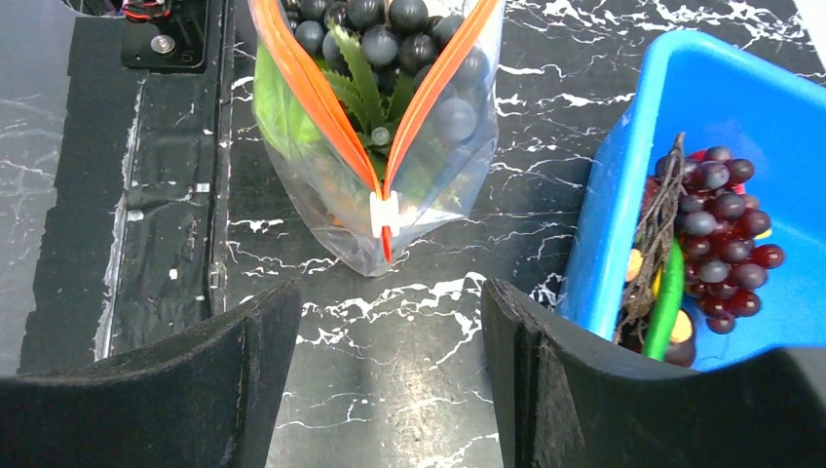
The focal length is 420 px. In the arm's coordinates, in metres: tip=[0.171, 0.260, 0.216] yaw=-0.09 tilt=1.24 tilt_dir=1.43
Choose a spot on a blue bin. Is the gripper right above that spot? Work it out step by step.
Blue bin: pixel (715, 95)
Going straight down, the gripper lands at: (359, 348)
Offset right in the image ≈ 0.279 m
Offset up in the image ≈ 0.195 m
Image right, in the arm's axes = (cos(yaw), sin(yaw)) = (cos(-0.09), sin(-0.09)) = (0.996, -0.090)
Image up, in the arm's axes = (-sin(yaw), cos(yaw)) = (0.090, 0.996)
Move = offset right * image right + offset up * image up = 0.279 * (0.996, -0.090) + 0.195 * (0.090, 0.996) = (0.295, 0.169) m
Target = tip + move = (0.171, 0.260) + (0.295, 0.169) = (0.466, 0.429) m
Distance to move = sqrt(0.295^2 + 0.169^2) = 0.340 m
Lined up (within 0.02 m)? 0.340 >= 0.02, so no
